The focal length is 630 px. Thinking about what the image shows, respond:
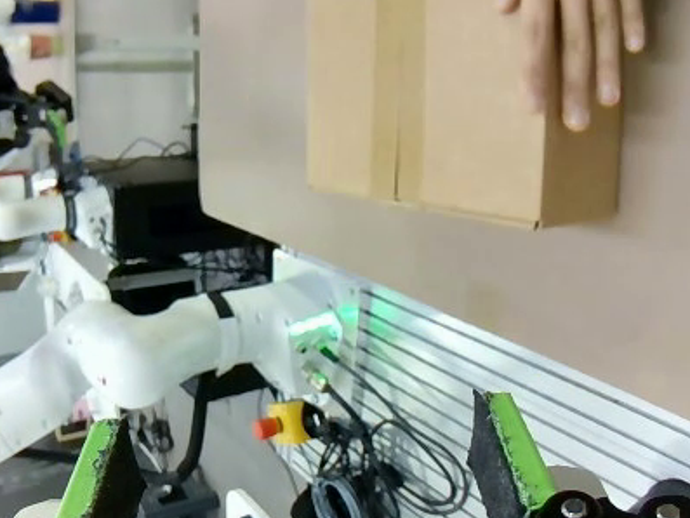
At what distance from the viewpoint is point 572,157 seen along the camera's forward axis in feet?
1.230

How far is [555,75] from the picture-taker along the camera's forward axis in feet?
1.145

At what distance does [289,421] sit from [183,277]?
2.715 ft

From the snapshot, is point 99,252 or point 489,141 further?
point 99,252

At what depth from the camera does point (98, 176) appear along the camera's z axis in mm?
1481

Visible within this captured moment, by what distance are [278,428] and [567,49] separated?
701 mm

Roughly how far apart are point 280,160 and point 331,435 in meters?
0.387

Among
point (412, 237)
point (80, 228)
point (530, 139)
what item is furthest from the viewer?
point (80, 228)

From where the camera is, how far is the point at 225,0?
81.4cm

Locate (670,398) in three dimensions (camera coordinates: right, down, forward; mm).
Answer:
(236, 98, 405)

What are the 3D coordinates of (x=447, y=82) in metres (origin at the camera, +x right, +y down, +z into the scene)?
(0.070, -0.117, 0.407)

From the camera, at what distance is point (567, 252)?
1.540 feet

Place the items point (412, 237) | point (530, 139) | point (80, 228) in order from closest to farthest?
point (530, 139) → point (412, 237) → point (80, 228)

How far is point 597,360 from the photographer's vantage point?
45.4 cm

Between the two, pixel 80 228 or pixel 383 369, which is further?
pixel 80 228

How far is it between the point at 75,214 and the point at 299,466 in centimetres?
90.6

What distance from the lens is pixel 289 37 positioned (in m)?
0.712

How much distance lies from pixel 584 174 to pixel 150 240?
4.161 ft

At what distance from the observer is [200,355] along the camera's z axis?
0.754 m

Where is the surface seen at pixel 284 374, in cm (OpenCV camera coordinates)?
(-8.1, 15.6, 83.5)

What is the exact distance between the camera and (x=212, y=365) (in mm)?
777

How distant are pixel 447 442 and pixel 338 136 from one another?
1.378 ft

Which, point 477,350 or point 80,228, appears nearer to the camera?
point 477,350
